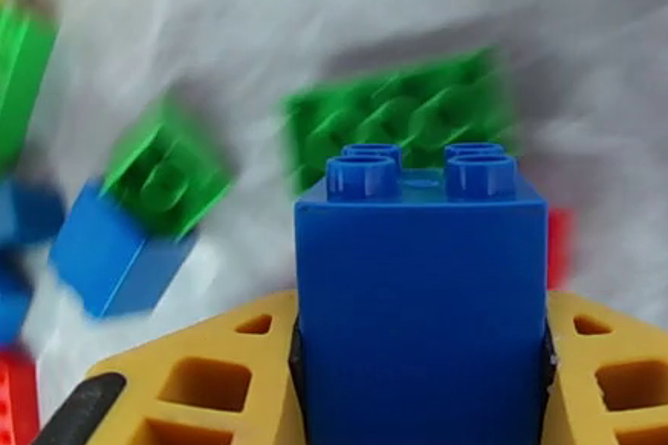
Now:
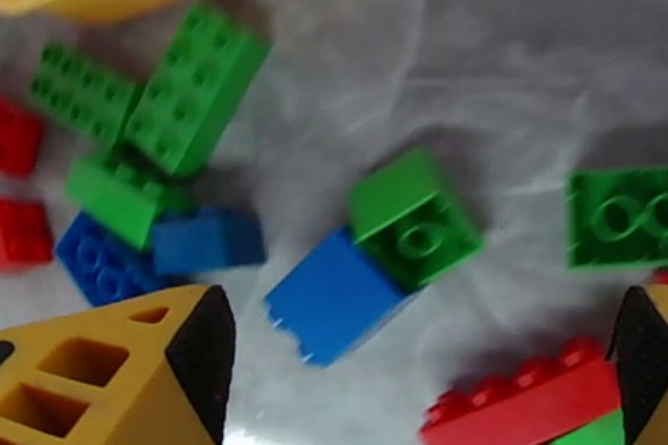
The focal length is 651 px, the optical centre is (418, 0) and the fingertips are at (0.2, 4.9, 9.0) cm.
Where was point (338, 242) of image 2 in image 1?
[88, 199]
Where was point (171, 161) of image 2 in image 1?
out of view
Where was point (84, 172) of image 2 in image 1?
out of view
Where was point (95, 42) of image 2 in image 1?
out of view
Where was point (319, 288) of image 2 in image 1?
[81, 243]
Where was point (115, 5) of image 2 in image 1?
out of view
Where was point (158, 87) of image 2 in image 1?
out of view
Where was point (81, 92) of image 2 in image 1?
out of view
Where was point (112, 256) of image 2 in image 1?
out of view
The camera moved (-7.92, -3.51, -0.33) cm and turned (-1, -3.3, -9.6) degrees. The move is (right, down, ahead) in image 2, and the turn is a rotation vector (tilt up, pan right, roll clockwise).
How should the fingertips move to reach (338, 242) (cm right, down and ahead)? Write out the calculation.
In image 1: (88, 199)
Lens distortion: too large to triangulate
Estimated depth: about 19.3 cm
Right of the camera: about -2.5 cm
Down from the camera: about 7.6 cm
Offset = (right, down, depth) - fingertips = (-2.5, 7.6, 19.3) - (0.2, 4.9, 9.0) = (-2.7, 2.7, 10.3) cm
Would the fingertips close on that exact spot? no
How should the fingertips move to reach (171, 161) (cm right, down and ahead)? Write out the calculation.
In image 1: out of view, so can't triangulate
Estimated depth: about 23.0 cm
Right of the camera: about -9.5 cm
Down from the camera: about 6.2 cm
Offset = (right, down, depth) - fingertips = (-9.5, 6.2, 23.0) - (0.2, 4.9, 9.0) = (-9.7, 1.3, 14.0) cm
Would the fingertips close on that exact spot? no
